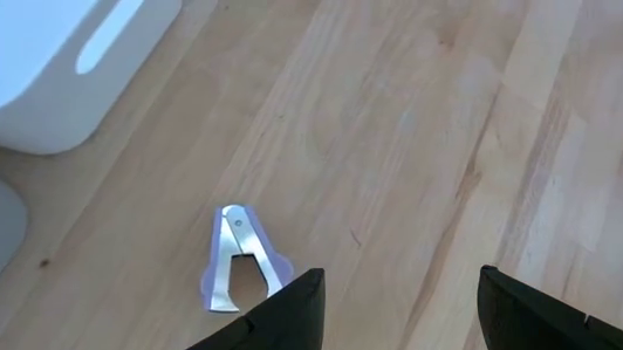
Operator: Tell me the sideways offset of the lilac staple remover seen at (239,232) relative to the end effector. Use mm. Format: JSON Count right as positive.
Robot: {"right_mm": -74}
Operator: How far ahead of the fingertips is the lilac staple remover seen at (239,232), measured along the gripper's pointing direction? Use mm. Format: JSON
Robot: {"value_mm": 81}
